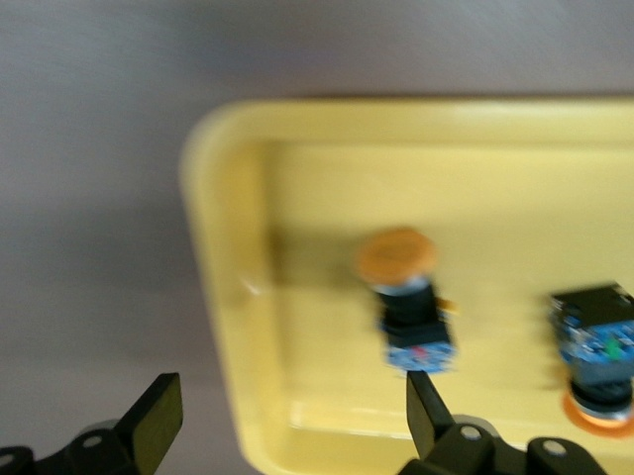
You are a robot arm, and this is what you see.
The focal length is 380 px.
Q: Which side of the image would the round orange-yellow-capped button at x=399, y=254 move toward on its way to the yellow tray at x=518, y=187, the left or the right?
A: right
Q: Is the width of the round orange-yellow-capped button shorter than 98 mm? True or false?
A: true
